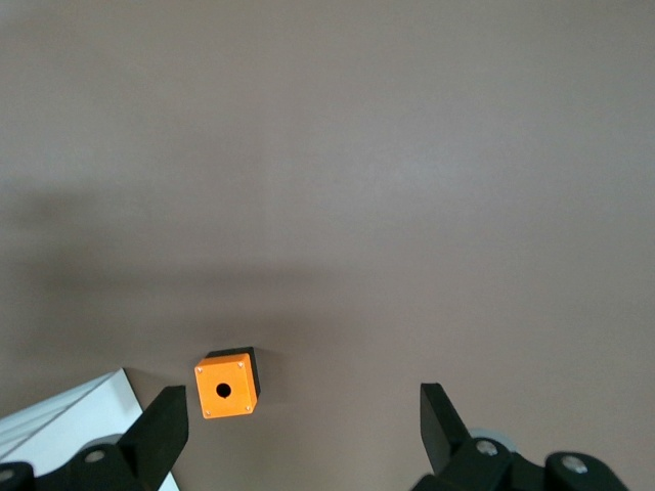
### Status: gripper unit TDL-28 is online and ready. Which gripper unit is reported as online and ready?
TDL-28

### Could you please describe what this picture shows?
The picture shows a mostly bare greyish-beige surface with an orange and black block-shaped object, a white object in the lower left corner, and black gripper fingers at the bottom edge.

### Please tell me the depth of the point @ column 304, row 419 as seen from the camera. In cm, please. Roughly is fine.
It's roughly 63cm from the lens.

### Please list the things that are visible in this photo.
An orange and black block-shaped object, a white angular object, and two black gripper fingers are visible on or above a plain greyish-beige surface.

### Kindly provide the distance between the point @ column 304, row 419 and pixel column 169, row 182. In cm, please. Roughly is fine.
approx 43cm

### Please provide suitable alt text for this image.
A small orange block with a dark round hole rests on a plain surface, with black gripper fingers and a white object at the lower edge.

